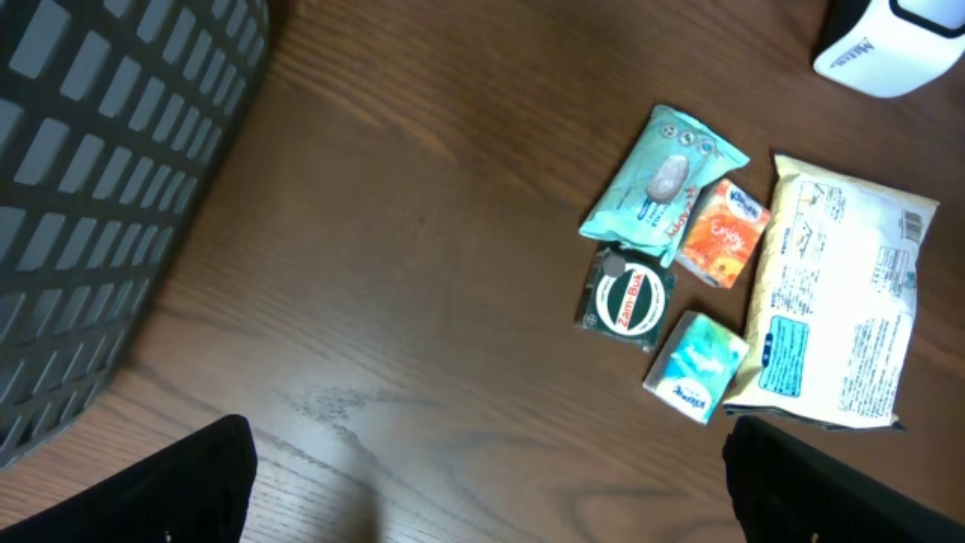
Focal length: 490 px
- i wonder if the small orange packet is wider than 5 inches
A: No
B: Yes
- A
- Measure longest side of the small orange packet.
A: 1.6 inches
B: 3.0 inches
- B
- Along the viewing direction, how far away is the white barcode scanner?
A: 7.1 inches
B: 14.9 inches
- B
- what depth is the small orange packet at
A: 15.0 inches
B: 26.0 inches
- A
